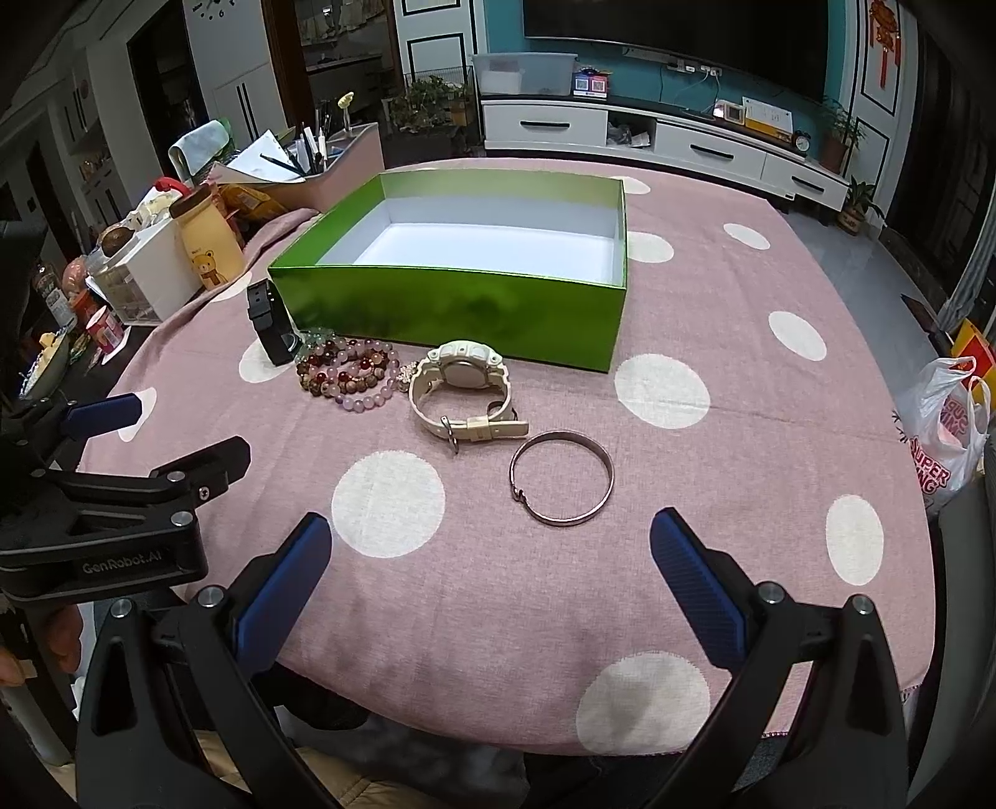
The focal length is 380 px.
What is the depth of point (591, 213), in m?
0.358
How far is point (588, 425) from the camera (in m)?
0.240
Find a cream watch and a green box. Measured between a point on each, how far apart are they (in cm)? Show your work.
Cream watch: at (461, 363), depth ≈ 23.8 cm
Green box: at (510, 259), depth ≈ 35.8 cm
Gap across the image ≈ 12.2 cm
Depth gap = 35.8 − 23.8 = 12.0 cm
Straight-line distance = √(gap across the image² + depth gap²) = √(12.2² + 12.0²) = 17.1 cm
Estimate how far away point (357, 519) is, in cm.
21.1
